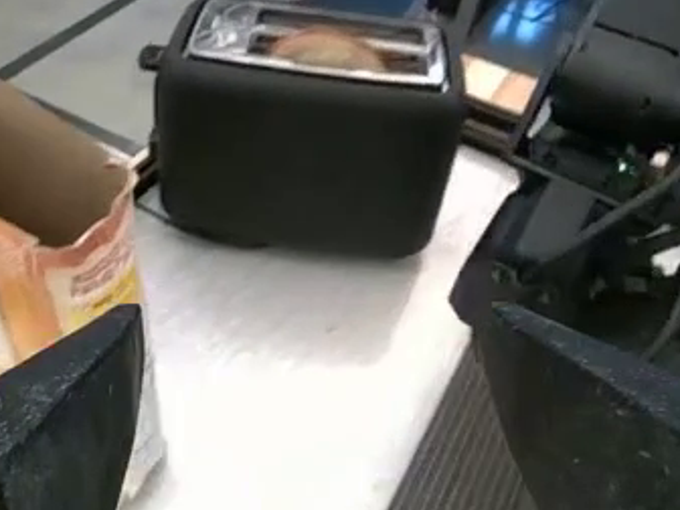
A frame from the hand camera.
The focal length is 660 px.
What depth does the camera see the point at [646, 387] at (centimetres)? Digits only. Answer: 8.0
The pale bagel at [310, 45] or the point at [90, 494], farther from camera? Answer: pale bagel at [310, 45]
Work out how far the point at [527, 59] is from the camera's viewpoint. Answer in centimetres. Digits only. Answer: 219.7
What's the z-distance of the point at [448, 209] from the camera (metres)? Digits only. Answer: 0.667
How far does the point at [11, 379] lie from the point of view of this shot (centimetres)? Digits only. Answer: 7.3
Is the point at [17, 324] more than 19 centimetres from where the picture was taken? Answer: Yes
